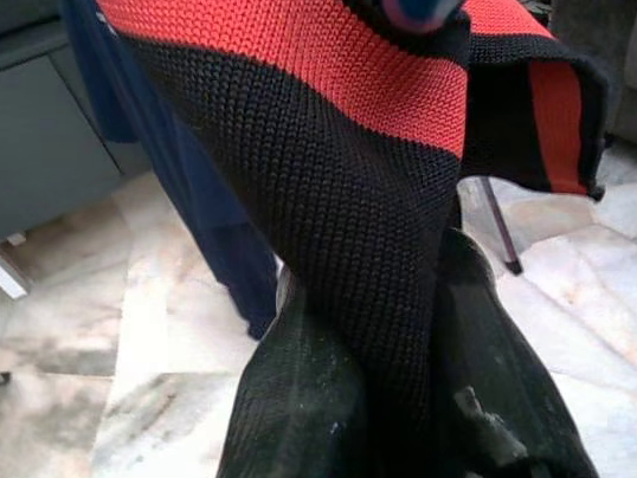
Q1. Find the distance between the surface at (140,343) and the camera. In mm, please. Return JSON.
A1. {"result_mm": 1056}

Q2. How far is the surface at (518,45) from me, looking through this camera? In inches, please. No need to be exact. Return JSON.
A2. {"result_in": 3}

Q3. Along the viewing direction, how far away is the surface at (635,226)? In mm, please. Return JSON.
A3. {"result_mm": 965}

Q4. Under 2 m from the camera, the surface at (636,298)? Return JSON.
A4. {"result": true}

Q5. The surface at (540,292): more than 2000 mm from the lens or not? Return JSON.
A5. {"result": false}

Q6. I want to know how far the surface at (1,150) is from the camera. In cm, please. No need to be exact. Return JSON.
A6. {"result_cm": 95}

